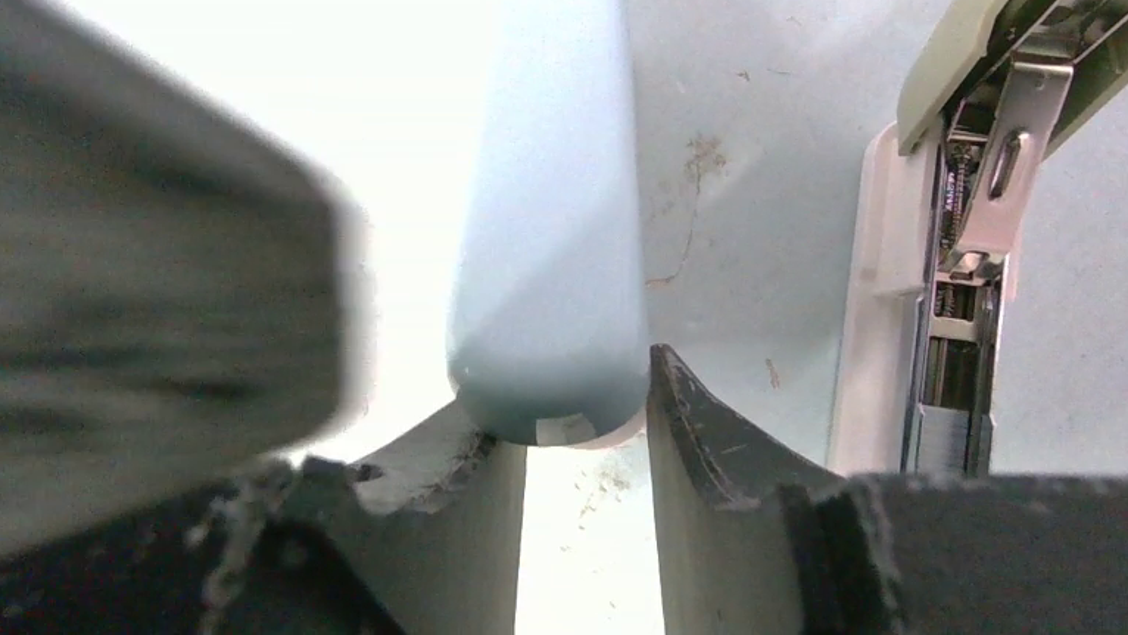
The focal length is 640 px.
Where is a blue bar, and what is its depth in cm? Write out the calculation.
Pixel: (551, 223)
Opposite edges: (471, 198), (638, 198)
Apparent span = 638 - 471 = 167 px
Physical span ≈ 2.5 cm
Depth = focal length × physical span / apparent span = 640 × 2.5 / 167 = 9.6 cm
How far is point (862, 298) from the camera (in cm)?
15.4
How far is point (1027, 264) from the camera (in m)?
0.15
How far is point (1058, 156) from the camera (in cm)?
15.6
